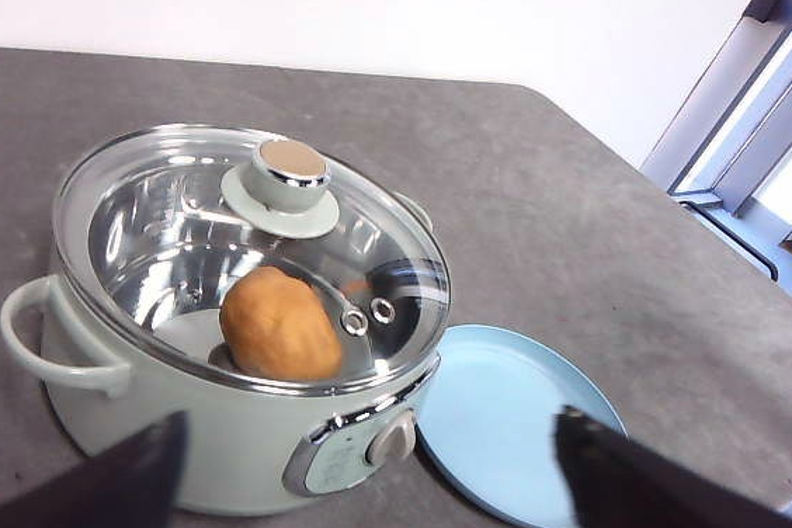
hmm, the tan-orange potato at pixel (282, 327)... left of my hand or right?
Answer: left
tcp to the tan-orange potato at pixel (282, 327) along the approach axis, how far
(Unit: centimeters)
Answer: around 24.1 centimeters
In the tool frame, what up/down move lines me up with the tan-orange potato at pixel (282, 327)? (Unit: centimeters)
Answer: down 8.0 centimeters
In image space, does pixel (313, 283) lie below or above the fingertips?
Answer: above
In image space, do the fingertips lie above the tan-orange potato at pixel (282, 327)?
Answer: no
